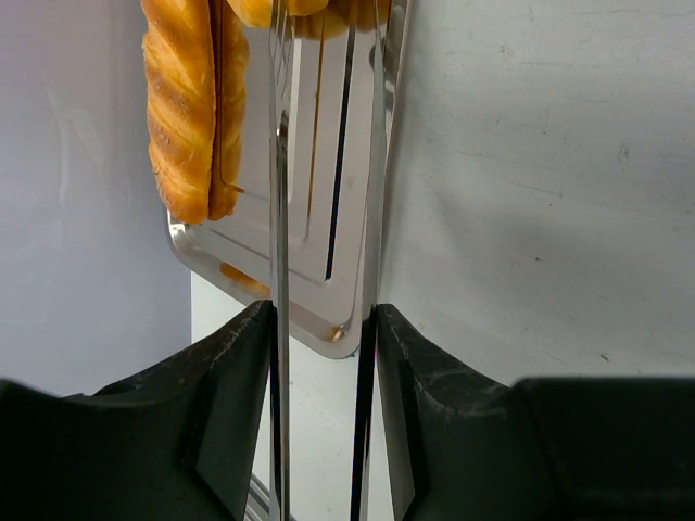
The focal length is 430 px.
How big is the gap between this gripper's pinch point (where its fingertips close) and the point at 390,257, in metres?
0.101

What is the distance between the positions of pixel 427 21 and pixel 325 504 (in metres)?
0.340

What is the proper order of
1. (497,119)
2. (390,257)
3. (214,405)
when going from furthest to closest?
(390,257) → (497,119) → (214,405)

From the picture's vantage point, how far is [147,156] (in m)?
0.403

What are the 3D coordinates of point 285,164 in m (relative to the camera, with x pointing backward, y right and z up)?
(-0.288, -0.037, 0.068)

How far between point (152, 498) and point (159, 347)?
0.468m

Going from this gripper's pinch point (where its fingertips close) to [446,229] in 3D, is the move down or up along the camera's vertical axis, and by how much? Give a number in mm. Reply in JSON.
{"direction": "up", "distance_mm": 34}

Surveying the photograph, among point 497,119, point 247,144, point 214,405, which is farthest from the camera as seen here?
point 247,144

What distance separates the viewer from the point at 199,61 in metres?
0.303

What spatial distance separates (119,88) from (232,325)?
341mm

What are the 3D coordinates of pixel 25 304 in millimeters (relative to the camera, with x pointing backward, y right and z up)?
(-377, -280, -36)

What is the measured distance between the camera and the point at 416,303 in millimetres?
236

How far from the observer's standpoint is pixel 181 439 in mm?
68

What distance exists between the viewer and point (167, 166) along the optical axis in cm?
33.6

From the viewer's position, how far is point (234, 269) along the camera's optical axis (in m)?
0.361

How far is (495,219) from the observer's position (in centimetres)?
19.4

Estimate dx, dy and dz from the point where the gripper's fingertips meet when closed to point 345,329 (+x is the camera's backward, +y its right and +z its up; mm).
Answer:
(-125, 10, -25)

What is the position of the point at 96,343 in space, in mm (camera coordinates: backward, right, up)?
(-435, -251, -81)

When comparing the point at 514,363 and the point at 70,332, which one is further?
the point at 70,332

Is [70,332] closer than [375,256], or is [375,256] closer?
[375,256]

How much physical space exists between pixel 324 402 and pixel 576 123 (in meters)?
0.238

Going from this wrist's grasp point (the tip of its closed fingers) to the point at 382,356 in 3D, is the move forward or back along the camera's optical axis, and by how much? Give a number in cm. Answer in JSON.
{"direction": "back", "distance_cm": 2.7}

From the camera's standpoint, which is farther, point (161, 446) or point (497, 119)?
point (497, 119)

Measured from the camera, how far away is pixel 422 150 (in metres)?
0.213

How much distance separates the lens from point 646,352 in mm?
163

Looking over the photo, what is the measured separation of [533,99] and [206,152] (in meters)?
0.249

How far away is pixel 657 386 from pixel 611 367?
0.166m
